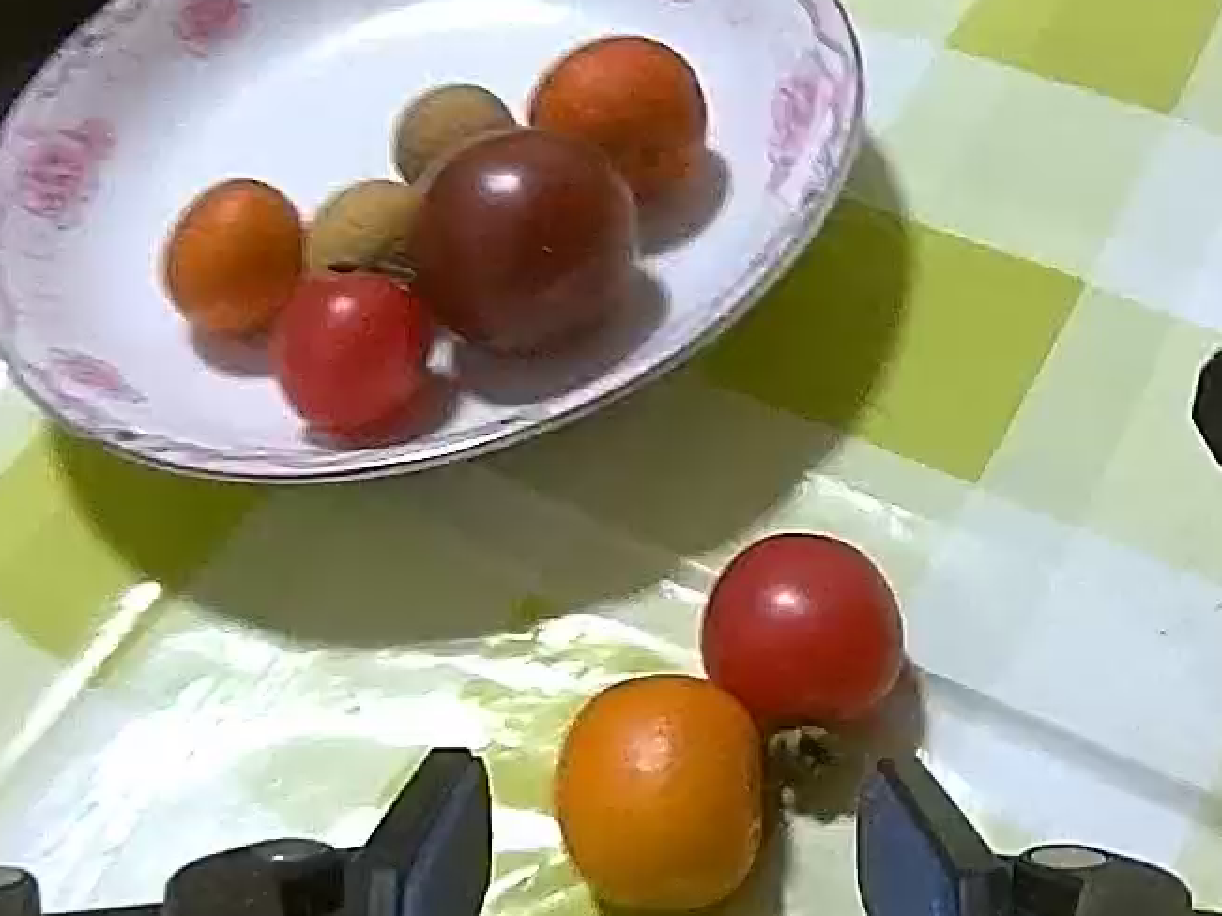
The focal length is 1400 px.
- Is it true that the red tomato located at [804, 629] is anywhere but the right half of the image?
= no
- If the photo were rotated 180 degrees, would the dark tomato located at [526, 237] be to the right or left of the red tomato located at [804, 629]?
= right
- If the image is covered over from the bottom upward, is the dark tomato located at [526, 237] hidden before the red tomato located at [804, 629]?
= no
